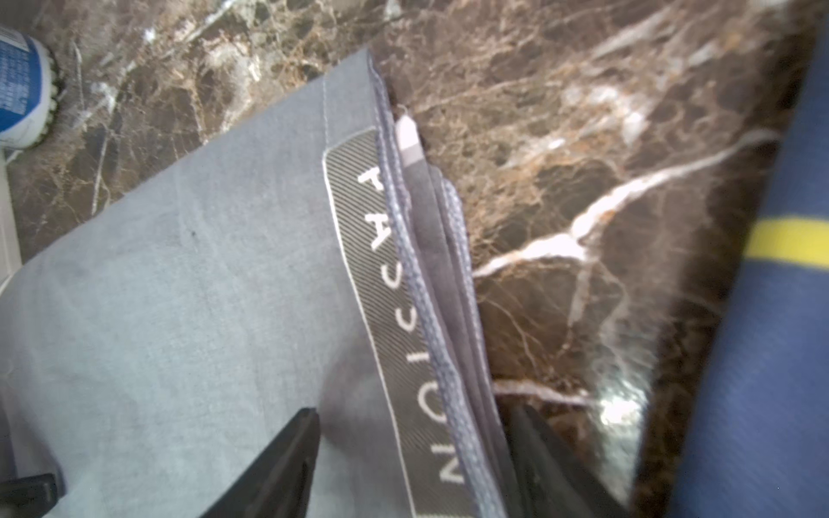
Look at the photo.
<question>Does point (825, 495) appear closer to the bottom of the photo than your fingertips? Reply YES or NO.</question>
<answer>YES.</answer>
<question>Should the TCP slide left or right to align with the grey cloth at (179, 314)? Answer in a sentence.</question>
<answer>Relative to my fingers, the grey cloth at (179, 314) is on my left.</answer>
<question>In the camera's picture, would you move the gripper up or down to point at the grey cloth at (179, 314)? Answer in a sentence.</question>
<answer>In the wrist camera frame, the gripper points at the grey cloth at (179, 314) by going up.</answer>
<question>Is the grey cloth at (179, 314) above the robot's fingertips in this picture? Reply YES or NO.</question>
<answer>YES.</answer>
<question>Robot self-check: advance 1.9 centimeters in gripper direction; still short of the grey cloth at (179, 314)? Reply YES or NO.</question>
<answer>YES.</answer>
